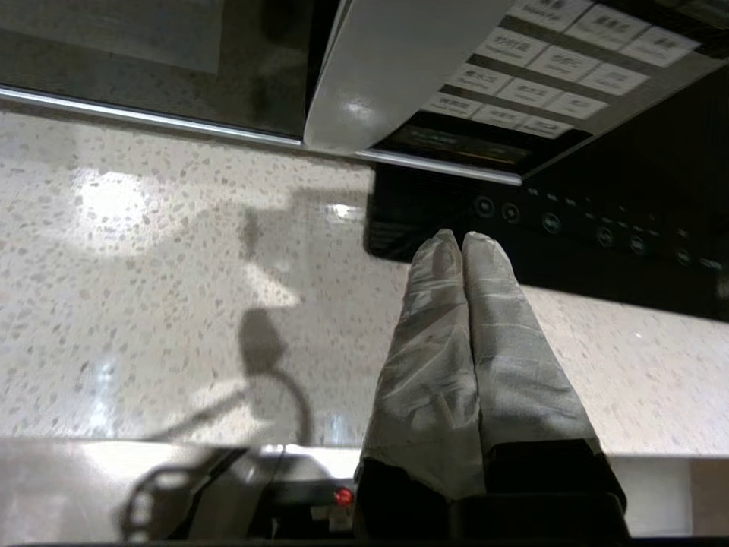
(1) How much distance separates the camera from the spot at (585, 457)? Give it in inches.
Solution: 2.9
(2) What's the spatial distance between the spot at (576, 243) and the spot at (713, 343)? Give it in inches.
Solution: 5.9
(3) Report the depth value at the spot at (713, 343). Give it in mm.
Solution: 356
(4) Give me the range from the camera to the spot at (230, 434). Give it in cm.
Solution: 23.8
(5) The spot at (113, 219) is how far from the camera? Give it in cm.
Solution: 23.7
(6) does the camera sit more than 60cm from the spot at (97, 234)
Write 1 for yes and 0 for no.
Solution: 0
